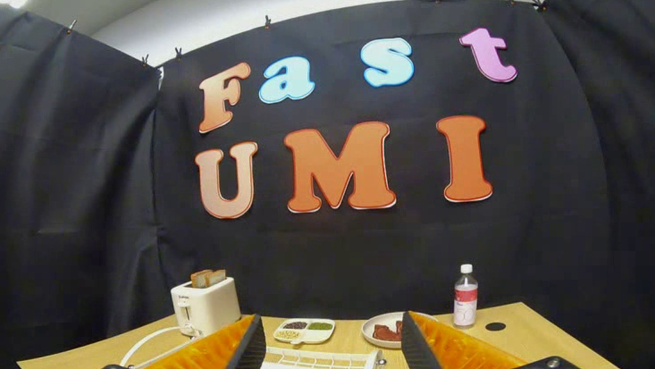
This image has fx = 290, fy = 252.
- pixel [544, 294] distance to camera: 66.2 centimetres
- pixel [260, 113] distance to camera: 98.6 centimetres
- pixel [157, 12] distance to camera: 153.7 centimetres
